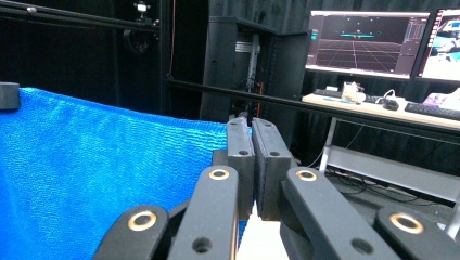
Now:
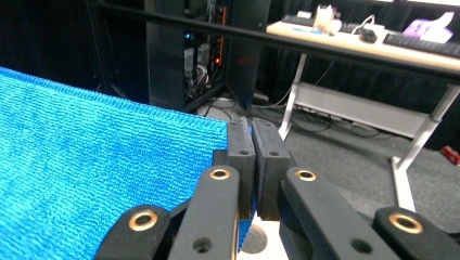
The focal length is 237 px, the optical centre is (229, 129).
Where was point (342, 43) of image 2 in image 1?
[368, 110]
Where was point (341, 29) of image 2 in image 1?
[366, 100]
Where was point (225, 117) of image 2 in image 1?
hidden
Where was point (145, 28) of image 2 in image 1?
[201, 97]
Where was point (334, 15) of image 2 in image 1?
[359, 89]
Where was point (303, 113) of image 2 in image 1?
[335, 175]
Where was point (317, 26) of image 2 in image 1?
[344, 97]
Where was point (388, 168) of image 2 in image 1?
hidden
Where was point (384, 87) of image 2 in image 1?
[415, 152]
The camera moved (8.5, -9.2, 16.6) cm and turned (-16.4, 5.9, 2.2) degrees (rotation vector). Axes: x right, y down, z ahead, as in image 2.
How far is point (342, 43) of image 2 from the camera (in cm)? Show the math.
Match in image 1: (368, 110)
Lens distortion: small
Without the rotation = (368, 110) rotated by (16.4, -5.9, -2.2) degrees = (343, 36)
Disparity in y = 36 - 43 = -7 px, too small to triangulate
Depth ~ 90.0 cm
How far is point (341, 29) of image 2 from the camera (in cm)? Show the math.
Match in image 1: (366, 100)
Lens distortion: small
Without the rotation = (366, 100) rotated by (16.4, -5.9, -2.2) degrees = (342, 25)
Disparity in y = 25 - 29 = -4 px, too small to triangulate
Depth ~ 105.9 cm
